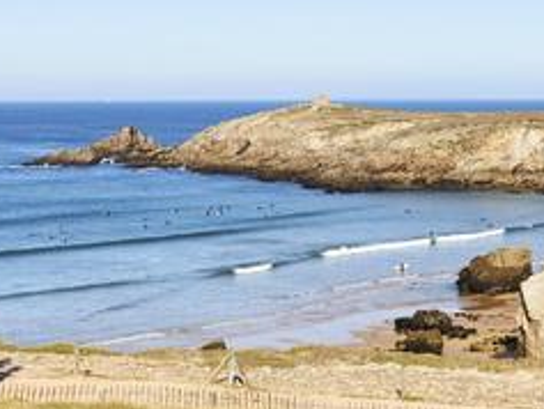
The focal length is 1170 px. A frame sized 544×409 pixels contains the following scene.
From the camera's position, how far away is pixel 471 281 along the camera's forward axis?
60.4 m

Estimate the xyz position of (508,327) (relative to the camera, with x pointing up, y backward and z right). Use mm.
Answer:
(-5435, -50656, 10400)

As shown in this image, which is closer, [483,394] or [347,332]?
[483,394]

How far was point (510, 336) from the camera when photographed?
46901 mm

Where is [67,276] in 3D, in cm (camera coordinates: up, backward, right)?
(-402, -6673, -1115)

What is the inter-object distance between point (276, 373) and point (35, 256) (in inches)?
1787

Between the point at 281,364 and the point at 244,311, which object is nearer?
the point at 281,364

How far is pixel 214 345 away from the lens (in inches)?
1781

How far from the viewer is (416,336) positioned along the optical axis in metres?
47.1

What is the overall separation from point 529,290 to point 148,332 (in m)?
18.4

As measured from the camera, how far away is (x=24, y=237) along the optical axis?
82.3 metres

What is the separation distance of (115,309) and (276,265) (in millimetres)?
14982

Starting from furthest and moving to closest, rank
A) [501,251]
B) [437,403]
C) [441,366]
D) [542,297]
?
[501,251]
[542,297]
[441,366]
[437,403]

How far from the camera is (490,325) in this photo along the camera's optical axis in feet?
169

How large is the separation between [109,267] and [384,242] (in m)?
19.6

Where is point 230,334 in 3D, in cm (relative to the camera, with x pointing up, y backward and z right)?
(-563, -5123, -174)

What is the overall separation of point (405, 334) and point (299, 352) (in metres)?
15.8

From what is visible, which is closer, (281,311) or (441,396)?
(441,396)

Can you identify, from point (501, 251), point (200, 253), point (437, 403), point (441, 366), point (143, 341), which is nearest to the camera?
point (437, 403)

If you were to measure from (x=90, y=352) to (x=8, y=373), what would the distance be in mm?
7196

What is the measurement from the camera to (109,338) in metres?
50.4

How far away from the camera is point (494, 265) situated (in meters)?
60.0

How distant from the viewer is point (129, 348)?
48.2 m
